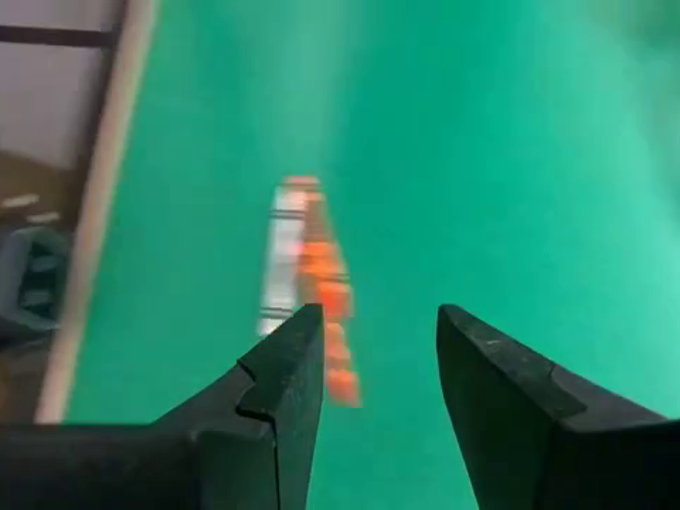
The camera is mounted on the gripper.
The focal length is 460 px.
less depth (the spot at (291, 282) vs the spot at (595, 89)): the spot at (291, 282)
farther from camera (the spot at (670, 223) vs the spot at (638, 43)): the spot at (638, 43)
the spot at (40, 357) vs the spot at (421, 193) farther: the spot at (421, 193)
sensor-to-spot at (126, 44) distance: 0.33 meters
